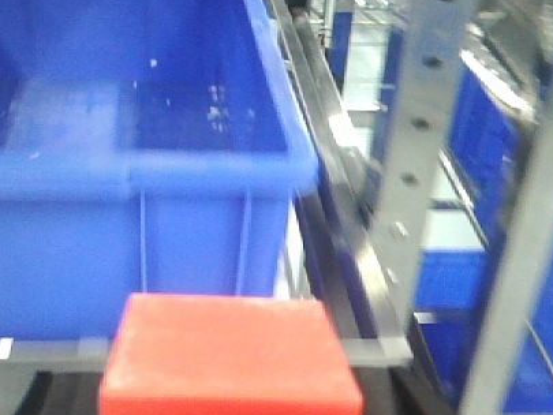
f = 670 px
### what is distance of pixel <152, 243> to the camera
45 centimetres

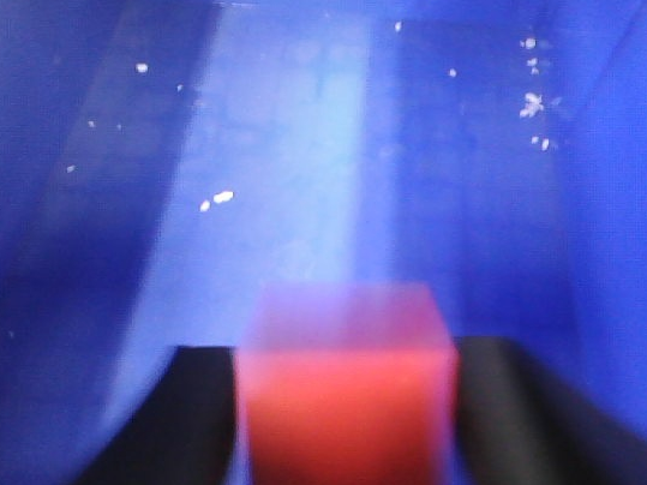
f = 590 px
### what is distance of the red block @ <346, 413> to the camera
10 centimetres

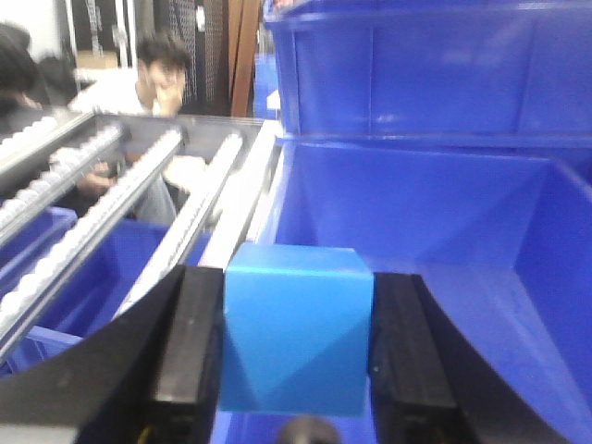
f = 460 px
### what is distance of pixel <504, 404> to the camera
7 centimetres

